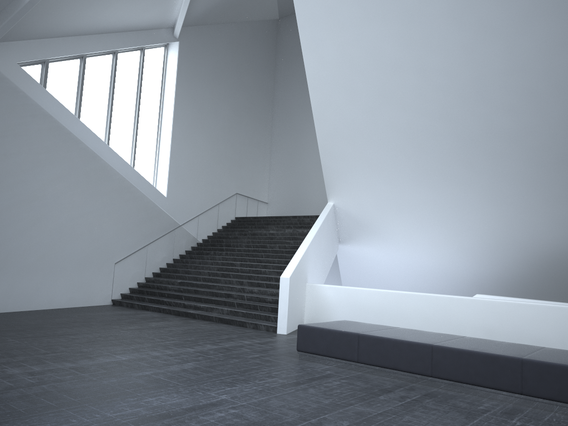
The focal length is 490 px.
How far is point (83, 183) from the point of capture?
1414cm

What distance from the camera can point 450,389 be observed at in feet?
21.5

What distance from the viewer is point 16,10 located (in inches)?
406

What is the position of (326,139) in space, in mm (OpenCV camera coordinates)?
(1268, -2168, 14511)

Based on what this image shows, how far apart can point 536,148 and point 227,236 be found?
478 inches

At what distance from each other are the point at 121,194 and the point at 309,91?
681cm

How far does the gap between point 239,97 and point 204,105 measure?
3.10m

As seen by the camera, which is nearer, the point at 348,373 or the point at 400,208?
the point at 348,373

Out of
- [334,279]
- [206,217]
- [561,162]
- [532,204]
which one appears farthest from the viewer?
[334,279]

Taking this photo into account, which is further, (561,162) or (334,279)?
(334,279)

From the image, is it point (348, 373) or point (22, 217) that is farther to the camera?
point (22, 217)

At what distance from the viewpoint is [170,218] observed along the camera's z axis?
1798cm

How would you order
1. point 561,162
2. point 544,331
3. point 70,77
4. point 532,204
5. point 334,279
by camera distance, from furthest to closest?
point 334,279
point 70,77
point 532,204
point 561,162
point 544,331

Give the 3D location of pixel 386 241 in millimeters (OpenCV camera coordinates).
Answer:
(3431, 934, 16400)

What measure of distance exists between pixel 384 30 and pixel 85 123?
9374 millimetres

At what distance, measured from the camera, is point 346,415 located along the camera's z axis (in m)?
5.18

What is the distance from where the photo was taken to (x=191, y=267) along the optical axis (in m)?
16.9

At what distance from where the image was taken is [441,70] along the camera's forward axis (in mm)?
10464

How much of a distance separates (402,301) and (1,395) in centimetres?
819

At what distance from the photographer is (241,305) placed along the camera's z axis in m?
12.8

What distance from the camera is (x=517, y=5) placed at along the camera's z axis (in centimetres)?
859

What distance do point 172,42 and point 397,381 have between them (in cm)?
1515

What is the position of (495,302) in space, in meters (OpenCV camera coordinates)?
(4.23, 1.80, 9.86)
